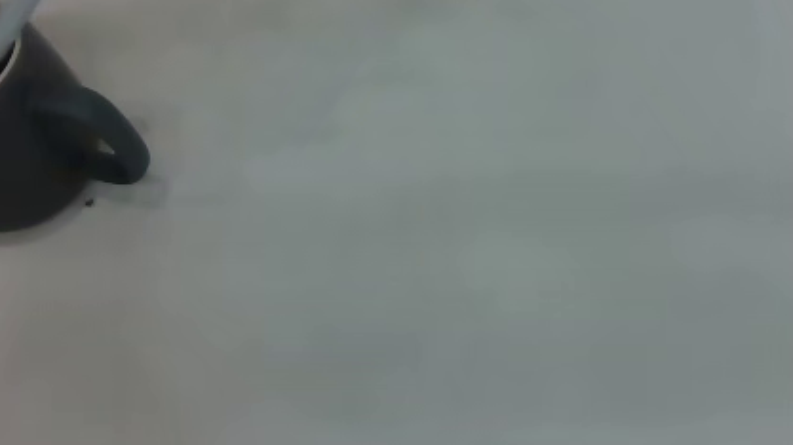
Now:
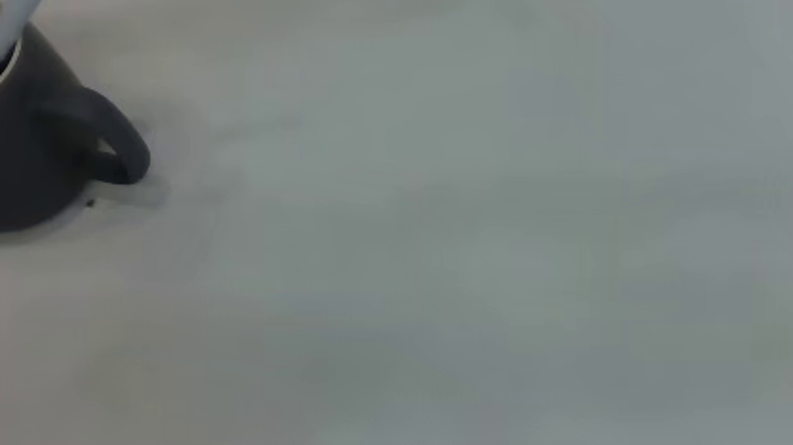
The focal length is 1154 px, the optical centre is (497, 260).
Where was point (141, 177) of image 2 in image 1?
[140, 177]
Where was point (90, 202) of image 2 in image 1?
[89, 202]
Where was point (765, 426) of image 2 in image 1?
[766, 426]
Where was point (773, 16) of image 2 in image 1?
[773, 14]
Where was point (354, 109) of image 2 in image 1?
[354, 108]
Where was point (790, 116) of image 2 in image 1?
[790, 115]
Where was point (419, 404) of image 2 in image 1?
[420, 403]
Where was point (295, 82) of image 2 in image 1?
[295, 81]
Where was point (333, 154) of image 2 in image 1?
[333, 153]
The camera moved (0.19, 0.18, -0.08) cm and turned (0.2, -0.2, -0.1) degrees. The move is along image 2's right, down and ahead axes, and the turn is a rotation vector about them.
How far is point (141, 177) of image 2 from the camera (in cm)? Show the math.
In image 1: (140, 177)
Lens distortion: small
With the camera's turn undone = (140, 177) rotated by (-0.2, 0.2, 0.1) degrees = (145, 181)
Parallax in x = 145 − 141 = 4 px, too small to triangulate
Depth by eye ≈ 54.2 cm
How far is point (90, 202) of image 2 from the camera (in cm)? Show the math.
In image 1: (89, 202)
Lens distortion: small
With the camera's turn undone = (89, 202) rotated by (-0.2, 0.2, 0.1) degrees = (94, 205)
Parallax in x = 94 − 90 = 4 px, too small to triangulate
Depth by eye ≈ 54.6 cm
